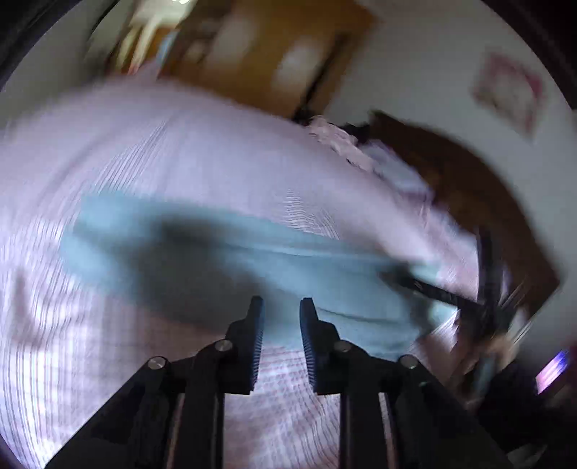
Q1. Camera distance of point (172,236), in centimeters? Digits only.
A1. 21.3

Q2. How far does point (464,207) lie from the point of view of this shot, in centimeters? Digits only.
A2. 113.8

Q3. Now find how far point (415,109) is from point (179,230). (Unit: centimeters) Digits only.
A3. 247.2

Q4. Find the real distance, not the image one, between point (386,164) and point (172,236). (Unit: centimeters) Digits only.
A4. 173.4

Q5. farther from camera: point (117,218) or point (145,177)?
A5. point (145,177)

